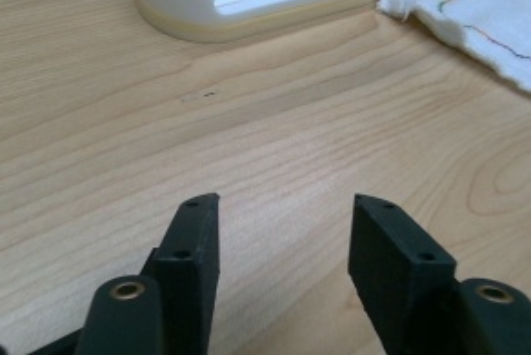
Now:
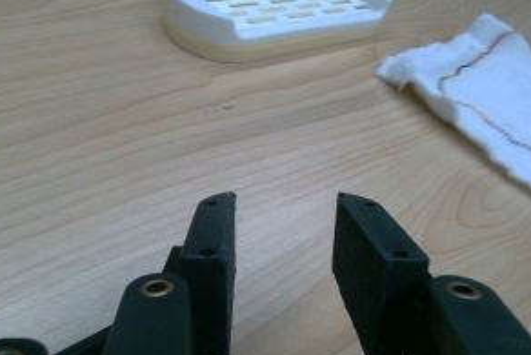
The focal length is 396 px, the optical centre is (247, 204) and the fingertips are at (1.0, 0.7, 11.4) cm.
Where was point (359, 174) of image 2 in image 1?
[356, 160]
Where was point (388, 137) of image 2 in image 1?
[388, 116]
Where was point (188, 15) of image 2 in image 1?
out of view
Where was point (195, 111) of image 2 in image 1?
[173, 101]
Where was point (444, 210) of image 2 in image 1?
[452, 196]
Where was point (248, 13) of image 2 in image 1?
out of view
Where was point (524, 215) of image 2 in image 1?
out of view
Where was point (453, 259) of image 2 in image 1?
[463, 252]
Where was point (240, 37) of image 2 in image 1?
[221, 13]
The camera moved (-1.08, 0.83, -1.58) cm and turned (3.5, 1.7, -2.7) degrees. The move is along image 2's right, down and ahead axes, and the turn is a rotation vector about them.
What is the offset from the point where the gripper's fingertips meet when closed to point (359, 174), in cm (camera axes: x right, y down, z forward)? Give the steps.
Match in image 1: (356, 160)
Lens distortion: small
Without the rotation = (356, 160) rotated by (-3.5, -1.7, 2.7) degrees = (344, 189)
Parallax in x = 344 − 359 = -15 px
Pixels from centre = 344 − 247 = 97 px
Depth = (focal length × move right − pixels from centre × move ahead) ÷ parallax = (396 × (-1.08) − 97 × (-1.58)) ÷ (-15) = (-427.68 − (-153.26)) ÷ (-15) = -274.42 ÷ (-15) = 18.3 cm
Right of the camera = (x − centre x) × depth ÷ focal length = (359 − 247) × 18.3 ÷ 396 = 5.2 cm
Down from the camera = (y − centre y) × depth ÷ focal length = (174 − 204) × 18.3 ÷ 396 = -1.4 cm
From the fingertips = (right, down, depth) − fingertips = (5.2, -1.4, 18.3) − (1.0, 0.7, 11.4) = (4.2, -2.1, 6.9) cm
Between the fingers? no
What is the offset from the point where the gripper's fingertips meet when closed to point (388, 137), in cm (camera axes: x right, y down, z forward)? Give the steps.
Match in image 1: (388, 116)
Lens distortion: small
Without the rotation = (388, 116) rotated by (-3.5, -1.7, 2.7) degrees = (377, 148)
Parallax in x = 377 − 388 = -11 px
Pixels from centre = 377 − 247 = 130 px
Depth = (focal length × move right − pixels from centre × move ahead) ÷ parallax = (396 × (-1.08) − 130 × (-1.58)) ÷ (-11) = (-427.68 − (-205.4)) ÷ (-11) = -222.28 ÷ (-11) = 20.2 cm
Right of the camera = (x − centre x) × depth ÷ focal length = (388 − 247) × 20.2 ÷ 396 = 7.2 cm
Down from the camera = (y − centre y) × depth ÷ focal length = (137 − 204) × 20.2 ÷ 396 = -3.4 cm
From the fingertips = (right, down, depth) − fingertips = (7.2, -3.4, 20.2) − (1.0, 0.7, 11.4) = (6.2, -4.1, 8.8) cm
Between the fingers? no
